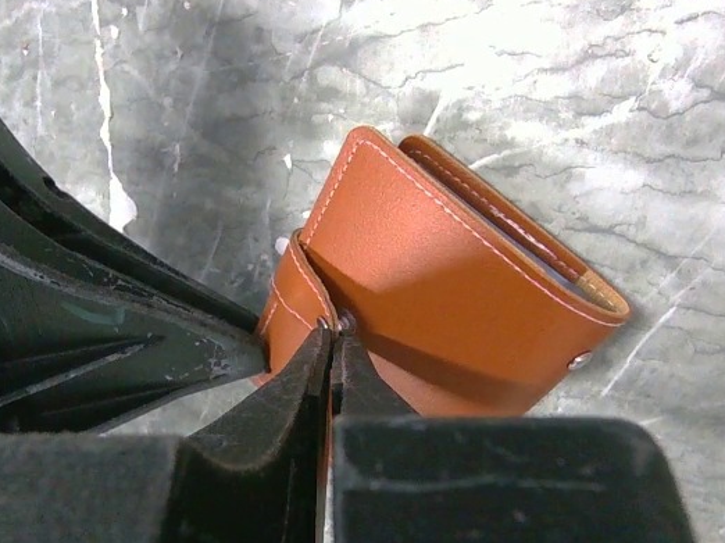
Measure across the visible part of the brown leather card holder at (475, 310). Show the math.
Actual size ≈ 7.8 cm
Opposite edges: (302, 228), (565, 374)
Size in pixels = √((565 - 302)² + (374 - 228)²) = 301 px
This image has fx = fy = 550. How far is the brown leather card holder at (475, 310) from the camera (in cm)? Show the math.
Distance = focal length · actual size / size in pixels = 550 · 7.8 / 301 = 14.3 cm
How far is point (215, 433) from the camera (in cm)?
8.0
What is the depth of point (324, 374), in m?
0.11
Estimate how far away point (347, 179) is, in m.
0.14
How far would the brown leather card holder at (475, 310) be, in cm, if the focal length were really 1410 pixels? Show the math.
Distance = focal length · actual size / size in pixels = 1410 · 7.8 / 301 = 36.5 cm
